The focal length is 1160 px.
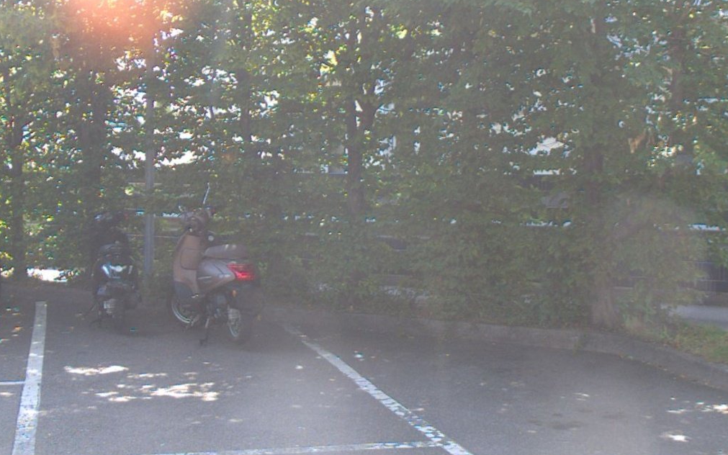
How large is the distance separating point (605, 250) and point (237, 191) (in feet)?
12.6

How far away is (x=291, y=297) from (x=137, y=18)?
3.20m

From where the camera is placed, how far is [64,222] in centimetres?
1354

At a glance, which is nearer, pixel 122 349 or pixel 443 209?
pixel 122 349

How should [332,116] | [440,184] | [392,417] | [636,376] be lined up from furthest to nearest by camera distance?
[332,116]
[440,184]
[636,376]
[392,417]

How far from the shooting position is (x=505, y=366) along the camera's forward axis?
9287 millimetres

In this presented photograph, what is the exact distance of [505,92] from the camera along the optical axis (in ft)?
34.8

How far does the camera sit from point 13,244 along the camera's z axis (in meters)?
14.3

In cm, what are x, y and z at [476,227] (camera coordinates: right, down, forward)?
(109, -1, 1136)

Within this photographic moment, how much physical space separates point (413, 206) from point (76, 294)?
14.6 feet

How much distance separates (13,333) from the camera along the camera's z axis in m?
10.9

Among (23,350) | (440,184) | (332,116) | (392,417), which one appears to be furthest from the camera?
(332,116)

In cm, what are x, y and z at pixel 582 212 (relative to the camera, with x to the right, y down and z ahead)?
(183, -12, 987)

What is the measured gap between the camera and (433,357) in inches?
383

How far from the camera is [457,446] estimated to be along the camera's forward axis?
6.81 metres

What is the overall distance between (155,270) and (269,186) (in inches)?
89.3

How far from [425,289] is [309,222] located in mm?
1400

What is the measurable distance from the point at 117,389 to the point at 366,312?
3.52m

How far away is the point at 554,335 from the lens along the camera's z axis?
10.4m

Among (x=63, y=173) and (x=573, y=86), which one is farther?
(x=63, y=173)

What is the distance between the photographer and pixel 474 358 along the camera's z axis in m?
9.64

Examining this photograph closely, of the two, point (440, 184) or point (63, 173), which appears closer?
point (440, 184)

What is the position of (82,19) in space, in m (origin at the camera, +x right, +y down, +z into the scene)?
(-2.80, -1.97, 11.42)
